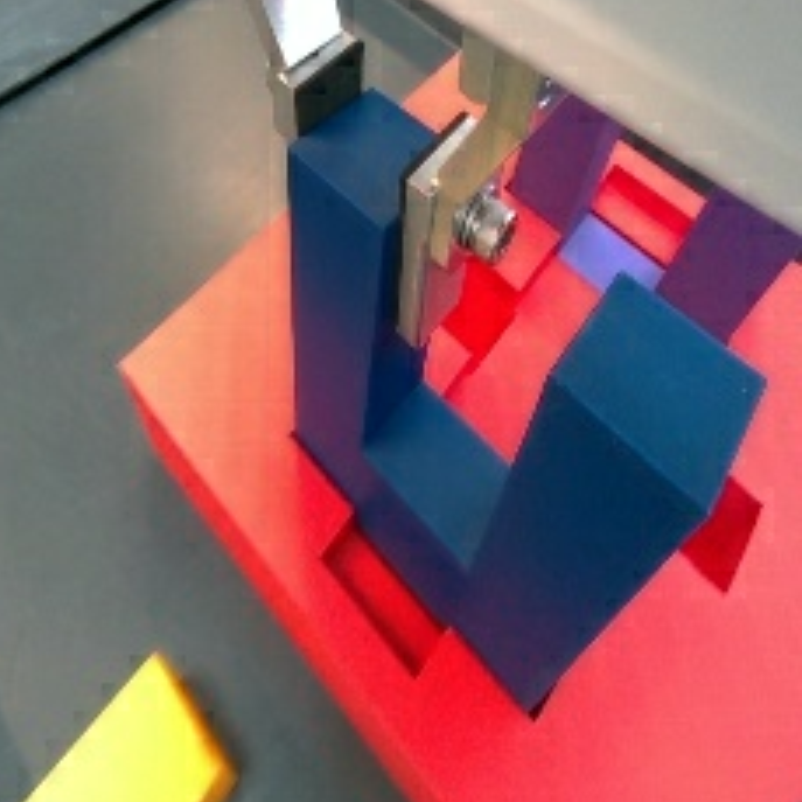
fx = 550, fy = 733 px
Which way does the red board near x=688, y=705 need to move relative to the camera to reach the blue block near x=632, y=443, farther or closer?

closer

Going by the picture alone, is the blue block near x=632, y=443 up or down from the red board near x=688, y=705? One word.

up

